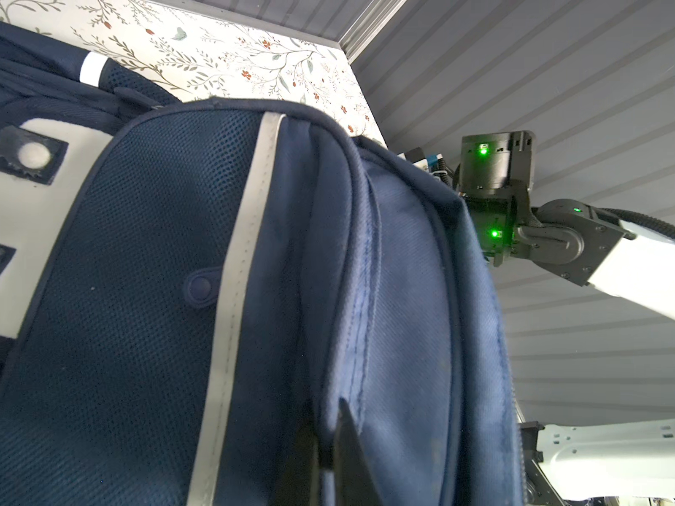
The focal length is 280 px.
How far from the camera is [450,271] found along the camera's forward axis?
0.397 feet

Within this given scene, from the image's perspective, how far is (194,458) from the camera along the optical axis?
0.307 ft

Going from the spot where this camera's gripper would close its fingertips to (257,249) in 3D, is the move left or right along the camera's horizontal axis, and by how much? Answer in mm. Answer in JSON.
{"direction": "left", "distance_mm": 25}

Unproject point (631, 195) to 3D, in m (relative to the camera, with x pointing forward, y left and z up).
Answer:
(0.492, -0.480, 0.089)

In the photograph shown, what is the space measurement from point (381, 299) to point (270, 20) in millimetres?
604

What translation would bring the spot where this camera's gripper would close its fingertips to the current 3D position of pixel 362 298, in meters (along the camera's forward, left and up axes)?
(-0.001, -0.014, 0.037)

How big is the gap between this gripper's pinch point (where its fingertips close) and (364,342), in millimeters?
27

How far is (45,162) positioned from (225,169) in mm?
184

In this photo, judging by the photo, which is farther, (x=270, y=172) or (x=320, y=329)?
(x=270, y=172)

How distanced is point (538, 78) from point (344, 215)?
60.9cm

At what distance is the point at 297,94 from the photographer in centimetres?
48.4

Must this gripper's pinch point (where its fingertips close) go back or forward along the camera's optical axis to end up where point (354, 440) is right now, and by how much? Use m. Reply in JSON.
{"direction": "back", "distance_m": 0.022}

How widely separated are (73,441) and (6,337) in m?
0.101

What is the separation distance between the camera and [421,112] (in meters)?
0.641

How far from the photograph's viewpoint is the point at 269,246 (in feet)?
0.347

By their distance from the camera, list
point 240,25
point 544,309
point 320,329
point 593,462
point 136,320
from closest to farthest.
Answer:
point 320,329 → point 136,320 → point 593,462 → point 240,25 → point 544,309

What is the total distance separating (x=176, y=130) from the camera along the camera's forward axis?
0.123 m

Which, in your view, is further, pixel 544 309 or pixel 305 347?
pixel 544 309

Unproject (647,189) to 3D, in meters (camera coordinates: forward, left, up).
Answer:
(0.480, -0.493, 0.094)

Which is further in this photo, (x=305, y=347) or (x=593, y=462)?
(x=593, y=462)

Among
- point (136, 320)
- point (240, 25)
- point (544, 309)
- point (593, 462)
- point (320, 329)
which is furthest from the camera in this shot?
point (544, 309)

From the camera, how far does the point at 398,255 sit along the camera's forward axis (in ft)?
0.373

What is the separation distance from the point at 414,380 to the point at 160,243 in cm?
11.3

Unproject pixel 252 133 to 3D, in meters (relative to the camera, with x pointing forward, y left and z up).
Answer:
(0.116, 0.036, 0.046)

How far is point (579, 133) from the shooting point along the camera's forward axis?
50.4 cm

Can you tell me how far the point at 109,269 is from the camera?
11.7cm

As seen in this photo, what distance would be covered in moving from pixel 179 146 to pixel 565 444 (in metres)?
0.501
